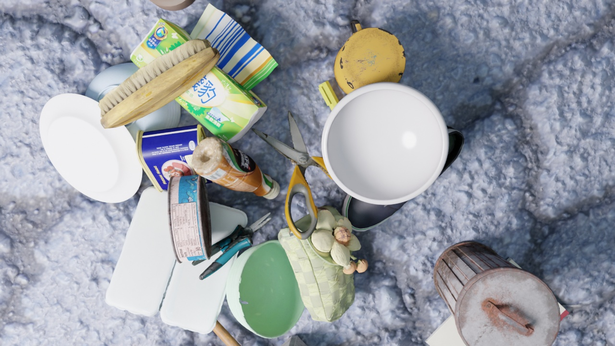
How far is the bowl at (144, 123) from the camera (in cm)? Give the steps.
Edges: (107, 67), (173, 127)
True size parallel to the image plane ≈ 14.0 cm
Apparent size = √((173 - 107)² + (127 - 67)²) = 89 px
Focal length ≈ 440 px
Depth = focal length × true size / apparent size = 440 × 14.0 / 89 = 69.2 cm
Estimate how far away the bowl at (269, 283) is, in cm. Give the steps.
Edges: (246, 249), (278, 336)
True size parallel to the image plane ≈ 15.0 cm
Apparent size = √((278 - 246)² + (336 - 249)²) = 93 px
Depth = focal length × true size / apparent size = 440 × 15.0 / 93 = 71.0 cm
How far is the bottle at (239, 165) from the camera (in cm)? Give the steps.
Edges: (194, 149), (279, 192)
True size parallel to the image plane ≈ 14.6 cm
Apparent size = √((279 - 194)² + (192 - 149)²) = 95 px
Depth = focal length × true size / apparent size = 440 × 14.6 / 95 = 67.6 cm
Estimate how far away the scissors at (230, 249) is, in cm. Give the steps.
Edges: (199, 279), (270, 213)
True size parallel to the image plane ≈ 15.4 cm
Apparent size = √((270 - 199)² + (279 - 213)²) = 97 px
Depth = focal length × true size / apparent size = 440 × 15.4 / 97 = 69.9 cm
